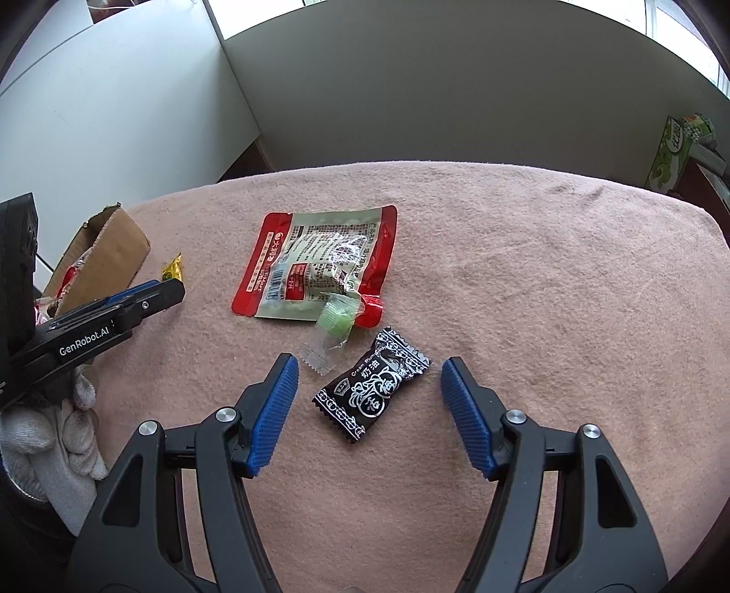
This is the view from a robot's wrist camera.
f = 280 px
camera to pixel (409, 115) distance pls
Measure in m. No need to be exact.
About 0.56 m.
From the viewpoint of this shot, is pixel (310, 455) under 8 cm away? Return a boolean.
false
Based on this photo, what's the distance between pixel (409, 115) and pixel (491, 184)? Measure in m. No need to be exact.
It comes to 0.50 m.
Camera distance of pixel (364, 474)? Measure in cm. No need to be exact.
I'd say 10 cm.
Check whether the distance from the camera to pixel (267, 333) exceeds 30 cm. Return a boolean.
false
